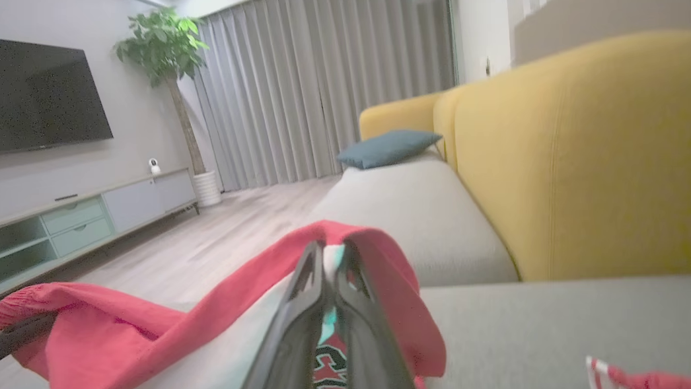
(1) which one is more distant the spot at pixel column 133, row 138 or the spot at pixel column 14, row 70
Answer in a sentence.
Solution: The spot at pixel column 133, row 138 is farther.
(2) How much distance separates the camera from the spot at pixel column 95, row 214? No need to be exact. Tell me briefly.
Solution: Close to 2.2 m.
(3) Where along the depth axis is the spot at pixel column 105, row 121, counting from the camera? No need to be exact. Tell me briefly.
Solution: Close to 2.7 m.
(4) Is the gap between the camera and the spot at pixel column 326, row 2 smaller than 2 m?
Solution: No
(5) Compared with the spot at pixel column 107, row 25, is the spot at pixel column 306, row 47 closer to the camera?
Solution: No
